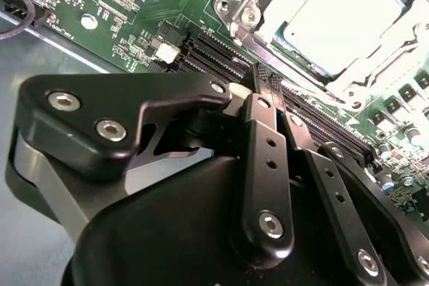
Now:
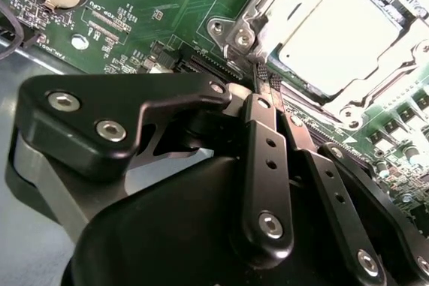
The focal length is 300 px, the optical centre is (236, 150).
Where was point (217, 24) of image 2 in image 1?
[224, 3]
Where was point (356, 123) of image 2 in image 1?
[359, 104]
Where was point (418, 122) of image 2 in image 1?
[419, 102]
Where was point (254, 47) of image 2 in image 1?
[260, 25]
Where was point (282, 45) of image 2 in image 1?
[287, 23]
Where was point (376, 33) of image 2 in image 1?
[379, 10]
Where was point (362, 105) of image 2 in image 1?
[365, 85]
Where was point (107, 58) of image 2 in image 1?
[116, 39]
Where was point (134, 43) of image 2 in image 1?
[142, 22]
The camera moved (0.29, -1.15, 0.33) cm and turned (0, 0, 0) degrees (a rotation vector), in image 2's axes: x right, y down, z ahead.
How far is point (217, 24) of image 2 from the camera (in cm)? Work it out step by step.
Same point in image 1: (224, 3)
Lens distortion: small
Corrected for the turn = (224, 3) rotated by (0, 0, 0) degrees = (224, 3)
Disparity in y = 3 - 24 = -21 px
Pixels from centre = 3 - 150 = -147 px
Depth = (focal length · move down - pixels from centre · move ahead) / disparity = (300 · (-1.15) - (-147) · 0.33) / (-21) = (-345 - (-48.51)) / (-21) = -296.49 / (-21) = 14.1 cm
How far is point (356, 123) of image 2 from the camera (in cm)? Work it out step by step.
Same point in image 1: (359, 104)
Lens distortion: small
Corrected for the turn = (359, 104) rotated by (0, 0, 0) degrees = (359, 104)
Disparity in y = 104 - 123 = -19 px
Pixels from centre = 104 - 150 = -46 px
Depth = (focal length · move down - pixels from centre · move ahead) / disparity = (300 · (-1.15) - (-46) · 0.33) / (-19) = (-345 - (-15.18)) / (-19) = -329.82 / (-19) = 17.4 cm
